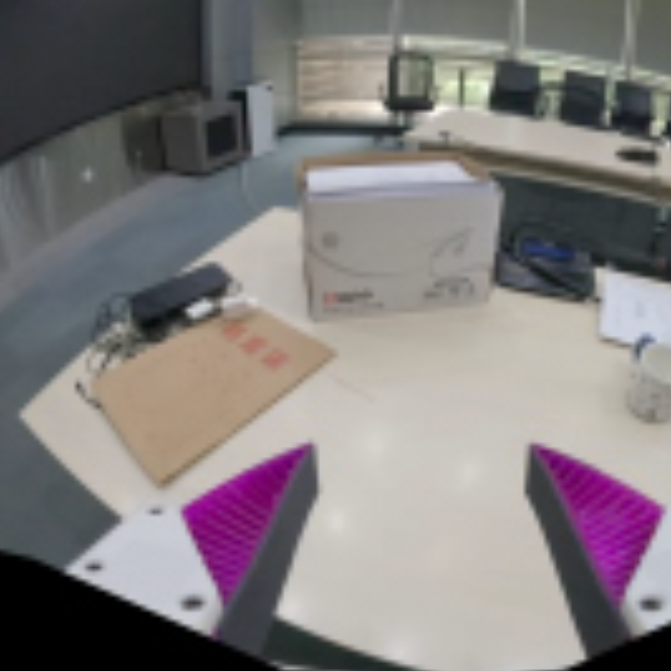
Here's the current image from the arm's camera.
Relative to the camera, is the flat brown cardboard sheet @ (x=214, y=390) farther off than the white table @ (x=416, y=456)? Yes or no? Yes
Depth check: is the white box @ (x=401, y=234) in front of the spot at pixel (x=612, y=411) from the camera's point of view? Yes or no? No
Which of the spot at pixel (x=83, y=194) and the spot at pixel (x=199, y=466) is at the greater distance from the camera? Out of the spot at pixel (x=83, y=194) and the spot at pixel (x=199, y=466), the one further from the camera is the spot at pixel (x=83, y=194).
